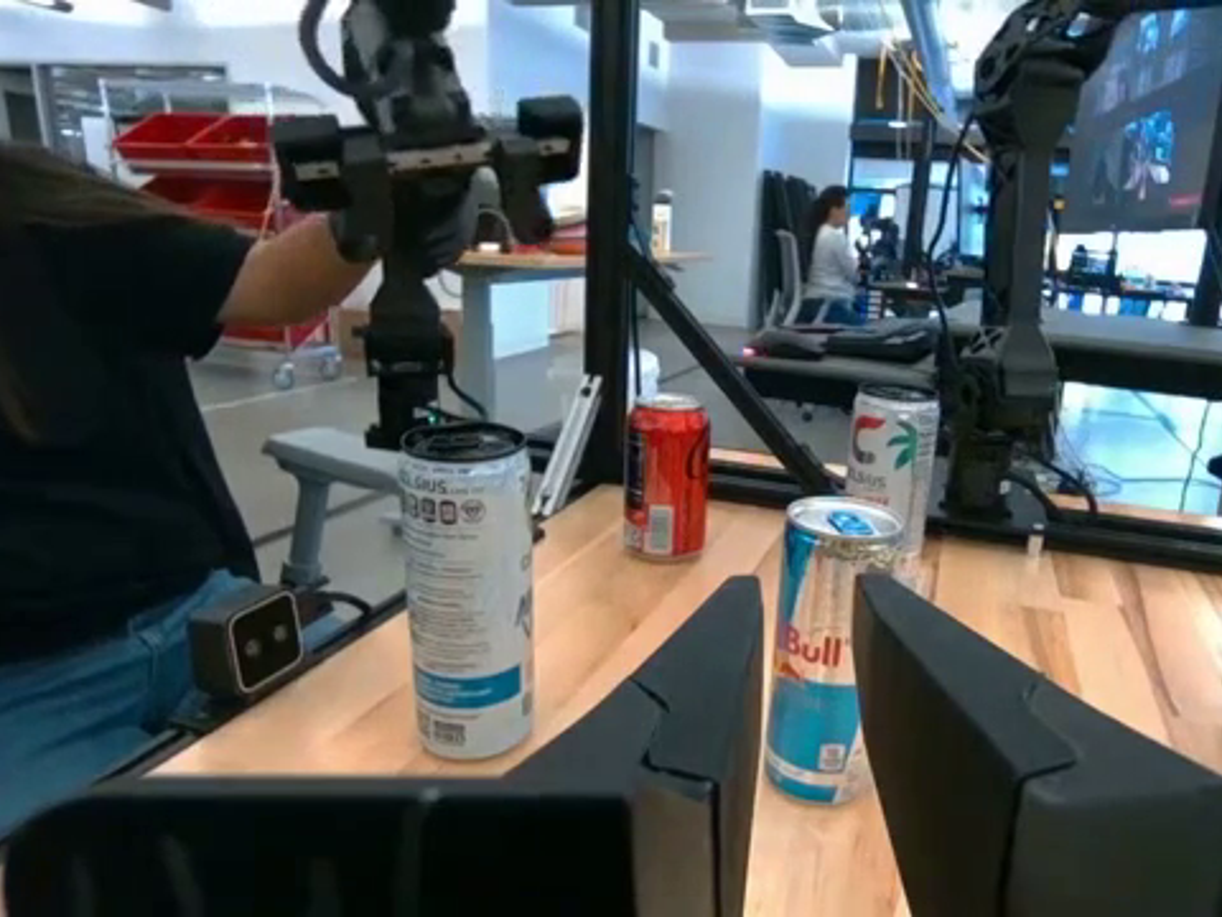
Input: Quick one: is the red can at (668, 449) under 3 centimeters wide? True or false?
Output: False
Input: How long is the red can at (668, 449) at its longest point? [centimeters]
Output: About 12.3 centimeters
Input: Measure the straight-line distance from the white can at (887, 469) to the red can at (668, 449). [centimeters]
Output: About 16.0 centimeters
